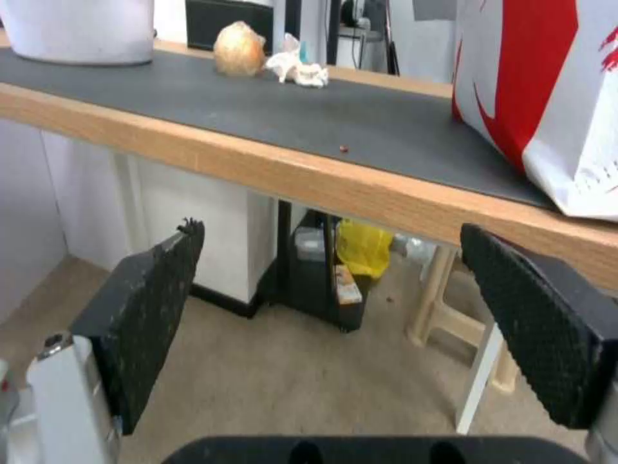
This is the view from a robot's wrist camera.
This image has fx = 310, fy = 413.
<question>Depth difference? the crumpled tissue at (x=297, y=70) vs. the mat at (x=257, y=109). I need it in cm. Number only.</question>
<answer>15.1</answer>
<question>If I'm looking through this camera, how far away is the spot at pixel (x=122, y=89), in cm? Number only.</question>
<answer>38.9</answer>
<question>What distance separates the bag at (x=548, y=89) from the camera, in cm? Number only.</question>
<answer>21.1</answer>
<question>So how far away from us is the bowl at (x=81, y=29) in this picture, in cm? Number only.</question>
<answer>44.6</answer>
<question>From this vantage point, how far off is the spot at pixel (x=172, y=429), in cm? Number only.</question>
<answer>87.8</answer>
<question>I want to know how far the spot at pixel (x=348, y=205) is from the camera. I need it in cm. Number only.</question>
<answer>24.7</answer>
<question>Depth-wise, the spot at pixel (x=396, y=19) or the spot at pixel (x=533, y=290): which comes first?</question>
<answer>spot at pixel (x=533, y=290)</answer>
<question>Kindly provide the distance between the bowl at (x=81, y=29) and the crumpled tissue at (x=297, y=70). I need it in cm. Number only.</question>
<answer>31.7</answer>
